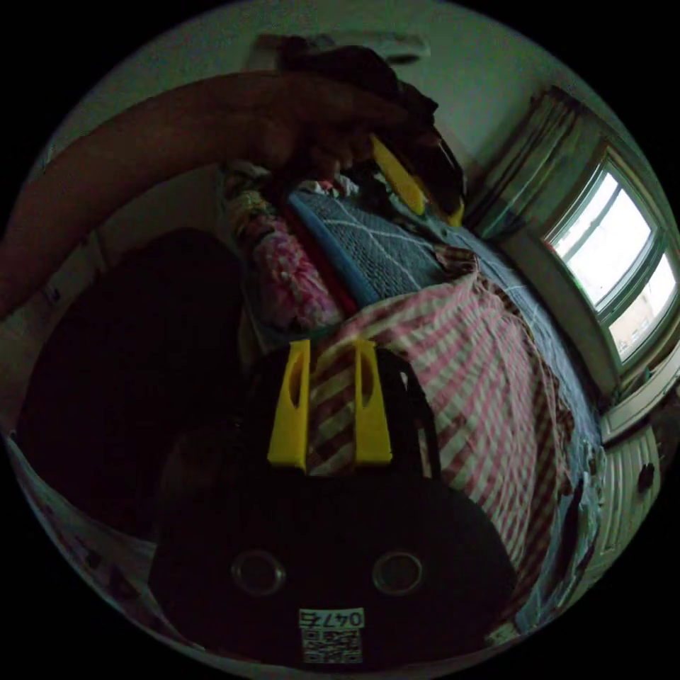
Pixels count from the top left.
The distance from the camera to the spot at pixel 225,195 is 0.512 metres.
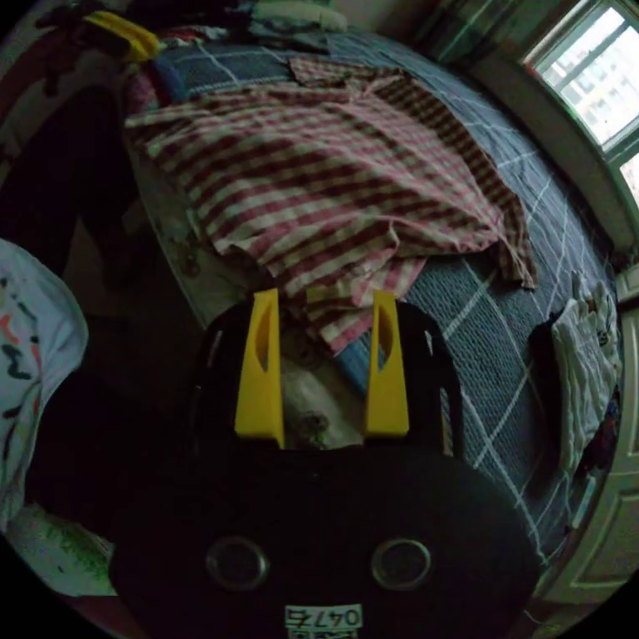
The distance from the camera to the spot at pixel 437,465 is 0.048 metres.
